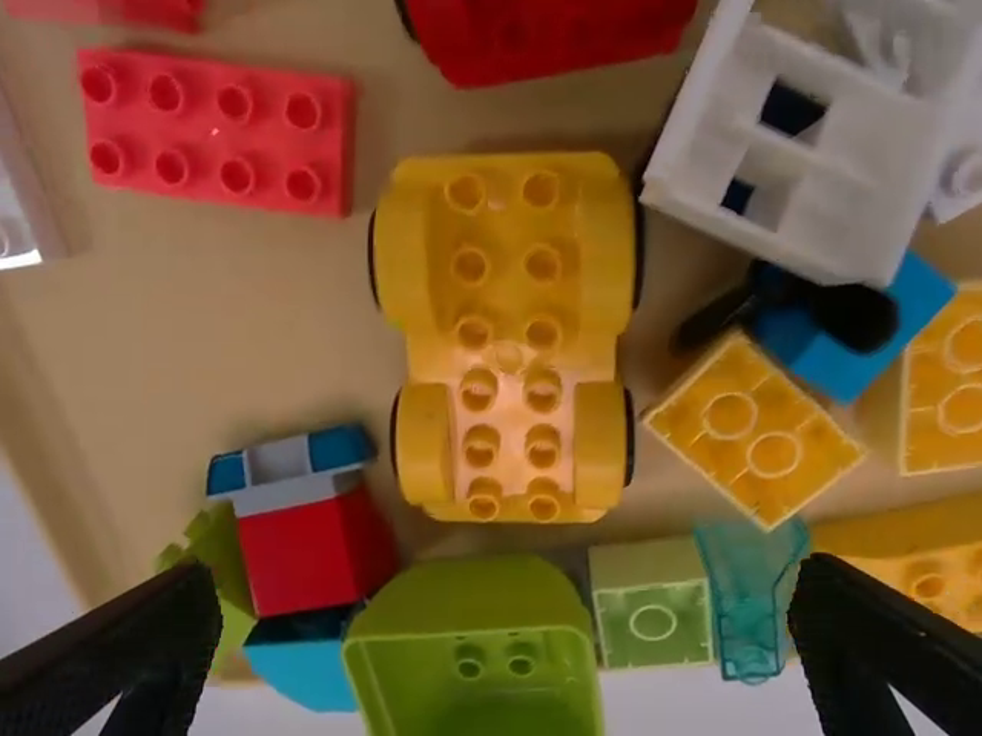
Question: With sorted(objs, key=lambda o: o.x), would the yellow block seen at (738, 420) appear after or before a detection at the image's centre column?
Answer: after

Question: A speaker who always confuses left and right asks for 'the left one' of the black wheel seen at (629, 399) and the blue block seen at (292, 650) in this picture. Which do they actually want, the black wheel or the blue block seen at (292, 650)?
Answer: the black wheel

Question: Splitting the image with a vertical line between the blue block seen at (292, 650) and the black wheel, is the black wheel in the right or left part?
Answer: right

